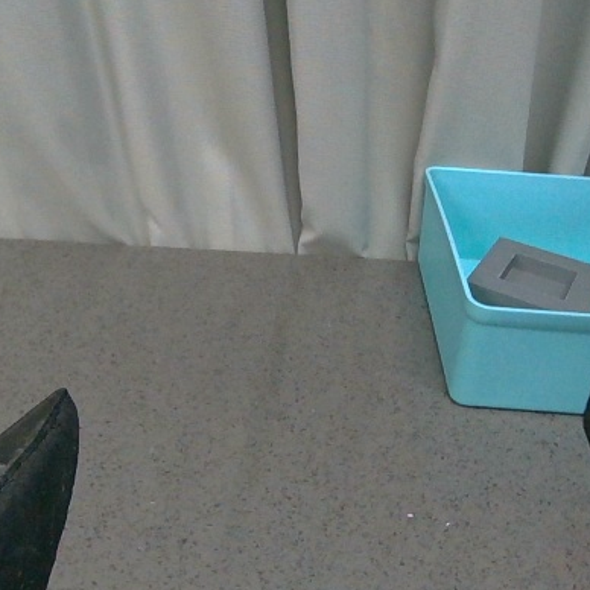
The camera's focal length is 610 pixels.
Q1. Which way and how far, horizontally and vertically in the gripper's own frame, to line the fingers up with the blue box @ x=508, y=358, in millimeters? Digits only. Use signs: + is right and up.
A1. [164, -192]

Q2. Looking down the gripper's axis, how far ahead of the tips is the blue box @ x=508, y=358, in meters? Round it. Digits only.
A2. 0.27

